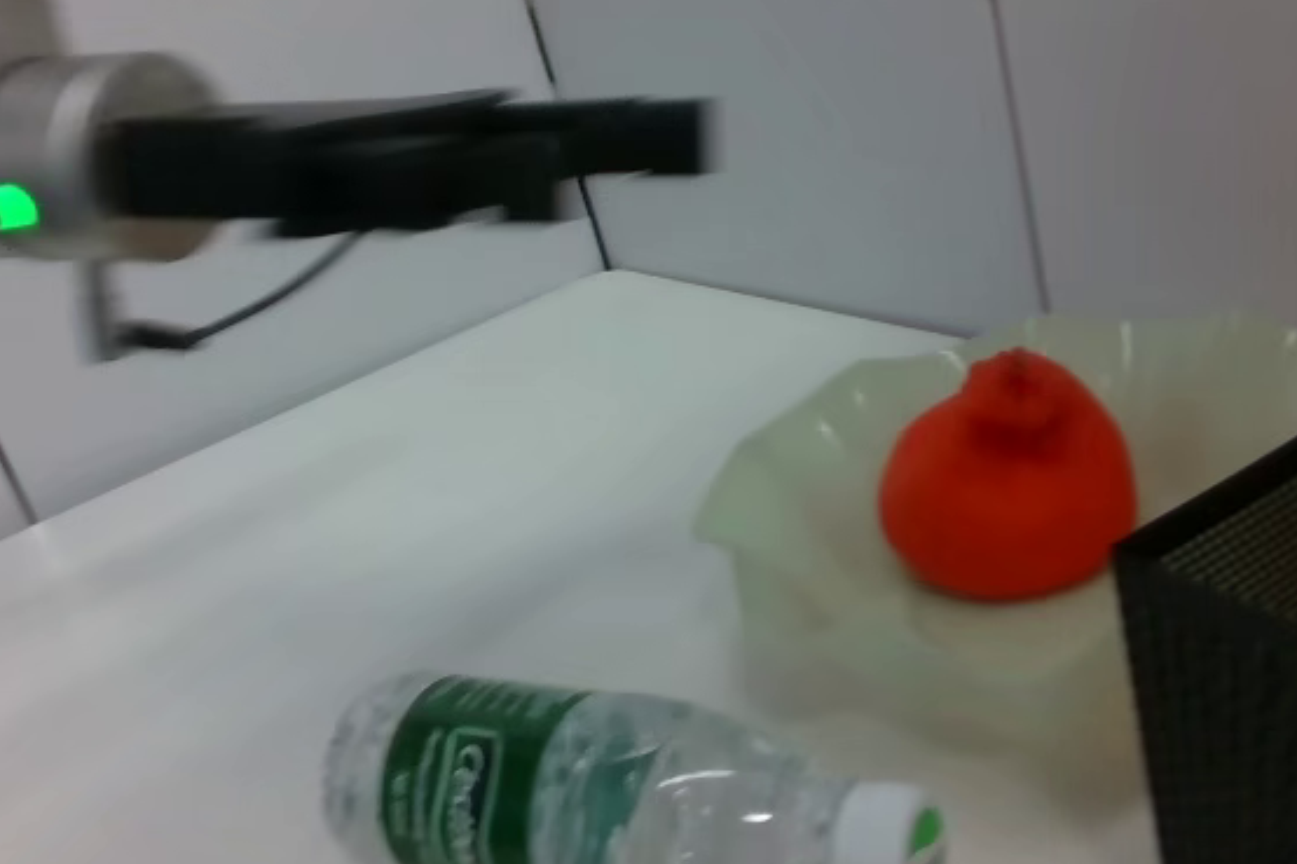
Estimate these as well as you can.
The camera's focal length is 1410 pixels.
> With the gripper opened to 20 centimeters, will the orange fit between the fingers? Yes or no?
Yes.
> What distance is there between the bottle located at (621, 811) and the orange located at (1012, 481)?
18.4 centimeters.
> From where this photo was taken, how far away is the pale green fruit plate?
52.1 centimeters.
